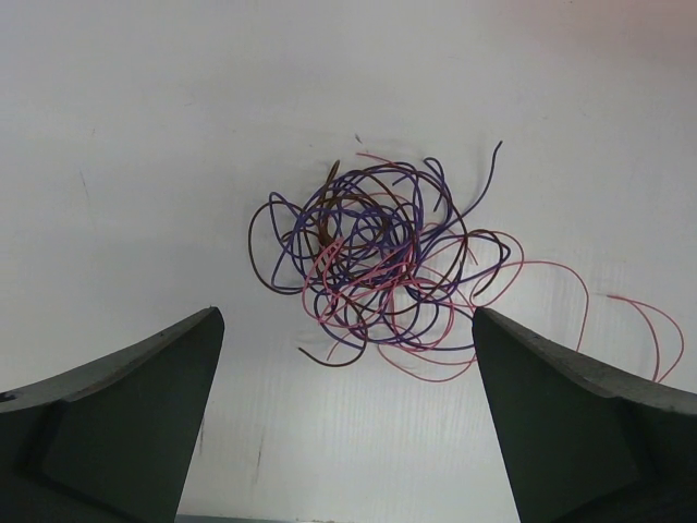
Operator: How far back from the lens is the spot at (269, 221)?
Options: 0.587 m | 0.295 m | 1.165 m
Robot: 0.295 m
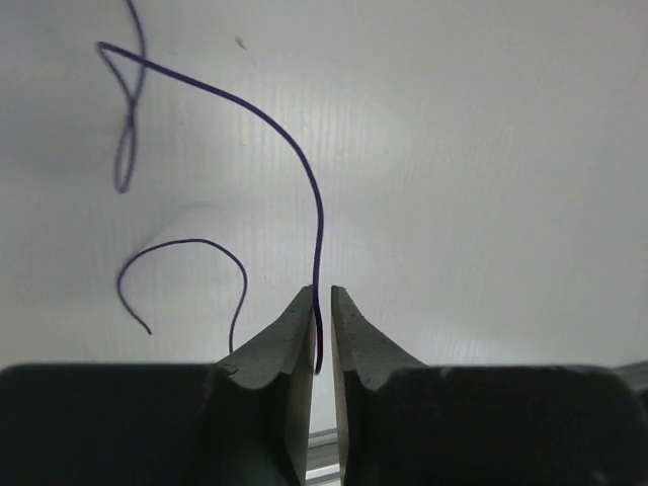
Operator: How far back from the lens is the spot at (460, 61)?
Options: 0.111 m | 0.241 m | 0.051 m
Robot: 0.241 m
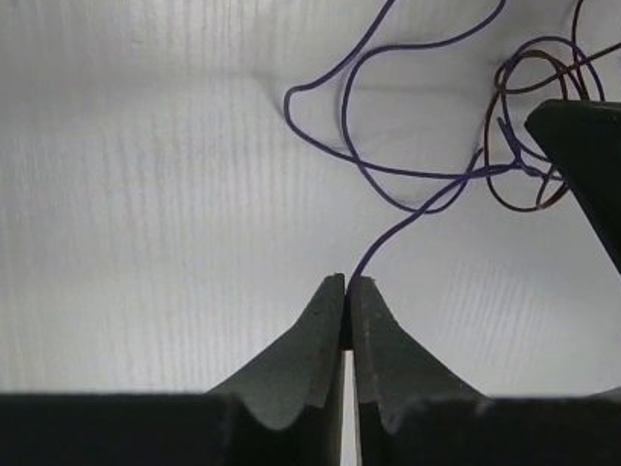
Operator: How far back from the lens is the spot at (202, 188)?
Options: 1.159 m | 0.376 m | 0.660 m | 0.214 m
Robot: 0.214 m
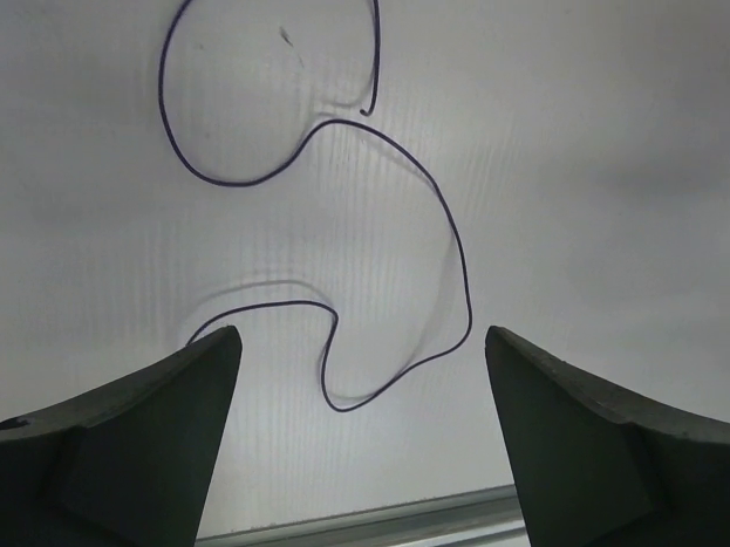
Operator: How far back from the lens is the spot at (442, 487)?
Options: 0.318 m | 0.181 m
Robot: 0.318 m
